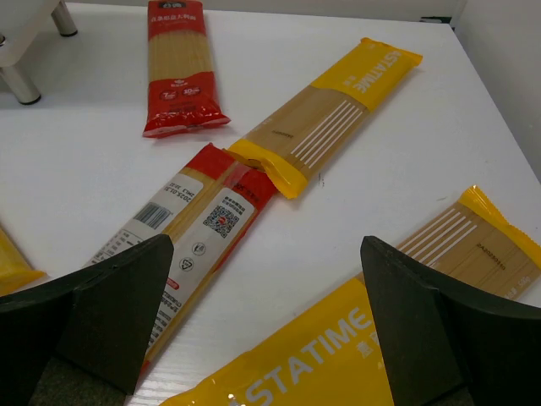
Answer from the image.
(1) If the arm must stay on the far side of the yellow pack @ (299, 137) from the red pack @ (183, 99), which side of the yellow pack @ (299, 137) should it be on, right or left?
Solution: Right
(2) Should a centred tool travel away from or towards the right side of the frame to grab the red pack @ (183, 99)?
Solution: Away from
